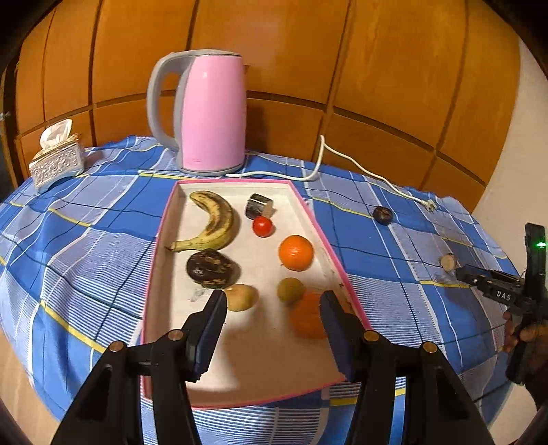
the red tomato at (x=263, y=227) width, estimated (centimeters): 2.8
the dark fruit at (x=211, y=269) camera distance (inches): 7.2
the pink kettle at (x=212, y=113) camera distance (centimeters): 30.1
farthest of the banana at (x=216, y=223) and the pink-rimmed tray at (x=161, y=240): banana
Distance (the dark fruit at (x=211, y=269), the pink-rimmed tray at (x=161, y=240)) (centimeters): 7.8
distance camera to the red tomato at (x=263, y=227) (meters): 0.259
